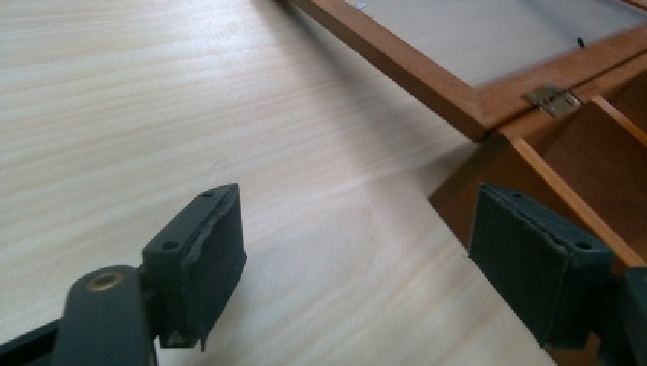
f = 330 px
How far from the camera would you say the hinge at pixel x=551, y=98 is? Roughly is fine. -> Roughly 13 cm.
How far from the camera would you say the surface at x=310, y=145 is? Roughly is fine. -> Roughly 16 cm.
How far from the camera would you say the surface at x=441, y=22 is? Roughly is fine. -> Roughly 24 cm.
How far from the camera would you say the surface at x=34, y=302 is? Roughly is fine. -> Roughly 10 cm.
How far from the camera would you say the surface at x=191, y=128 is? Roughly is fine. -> Roughly 15 cm.
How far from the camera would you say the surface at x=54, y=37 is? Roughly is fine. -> Roughly 15 cm.
